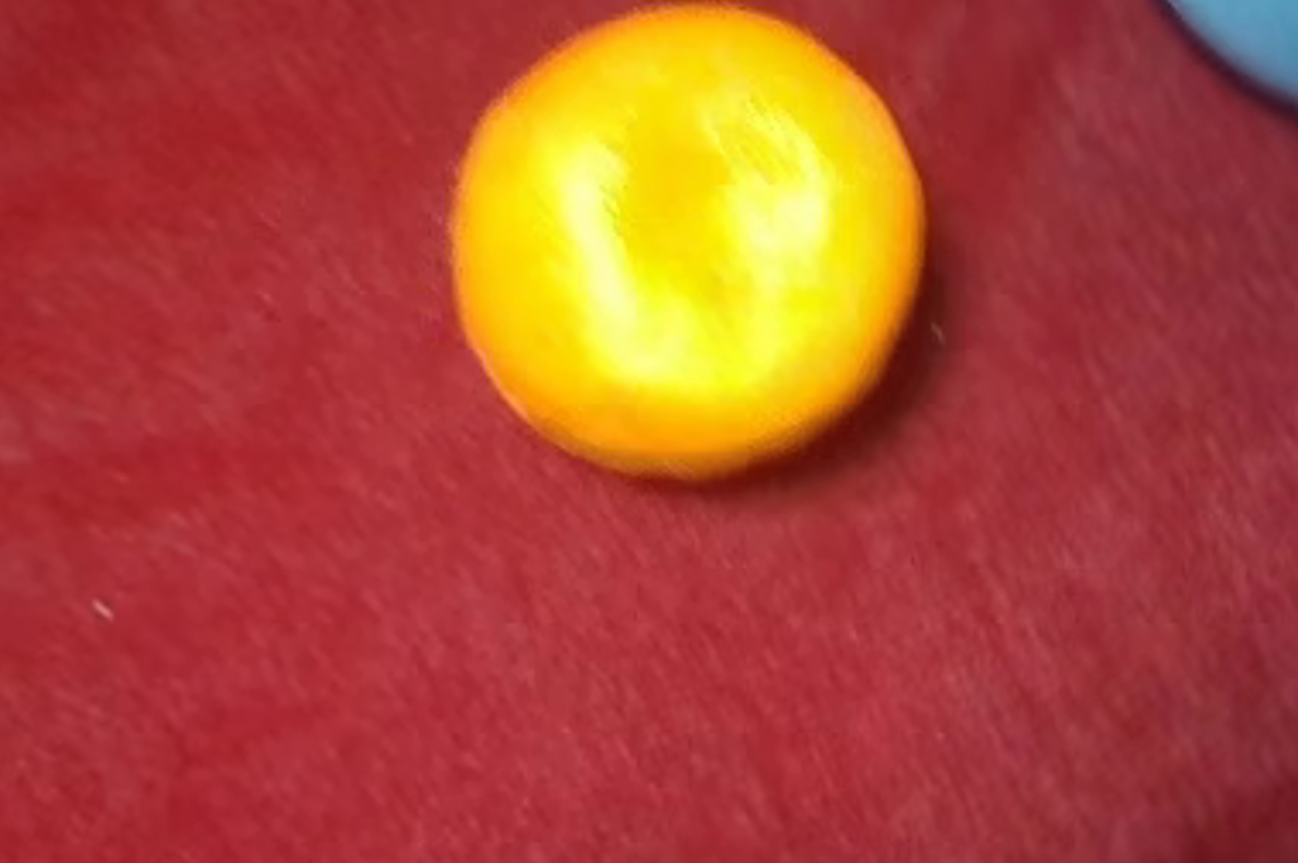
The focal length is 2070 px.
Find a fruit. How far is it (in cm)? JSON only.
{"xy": [690, 238], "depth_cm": 30.8}
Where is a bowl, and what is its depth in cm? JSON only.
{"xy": [1241, 5], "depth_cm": 34.9}
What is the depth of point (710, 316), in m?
0.308
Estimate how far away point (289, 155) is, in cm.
35.9
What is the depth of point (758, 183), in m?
0.308
